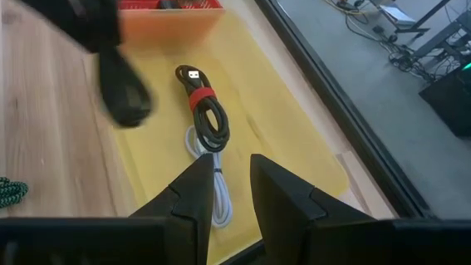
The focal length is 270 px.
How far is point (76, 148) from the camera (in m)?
0.256
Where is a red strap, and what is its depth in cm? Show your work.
Location: (201, 93)
Edge pixels: (190, 103), (212, 88)
Apparent span = √((212 − 190)² + (103 − 88)²) = 27 px
True span ≈ 2.9 cm
Distance from the camera = focal length × true span ÷ apparent span = 270 × 2.9 ÷ 27 = 29.0 cm
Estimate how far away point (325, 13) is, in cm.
257.2
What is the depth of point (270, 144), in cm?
33.2
